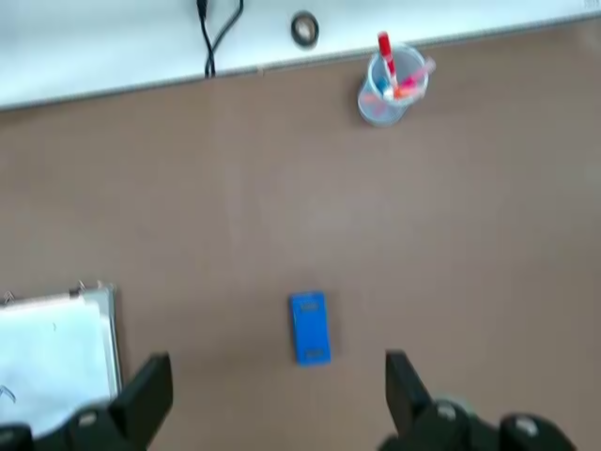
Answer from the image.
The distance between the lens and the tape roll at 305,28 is 63.4 centimetres.
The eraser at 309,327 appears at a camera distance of 56.8 centimetres.
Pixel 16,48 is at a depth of 62.9 centimetres.
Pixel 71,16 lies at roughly 63.3 centimetres from the camera.
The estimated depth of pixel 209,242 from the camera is 60.9 centimetres.
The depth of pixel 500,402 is 59.5 centimetres.
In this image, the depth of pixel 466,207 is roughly 61.7 centimetres.
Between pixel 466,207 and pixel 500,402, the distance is 32.8 centimetres.
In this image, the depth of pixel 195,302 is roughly 60.2 centimetres.
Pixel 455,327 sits 60.3 centimetres from the camera.
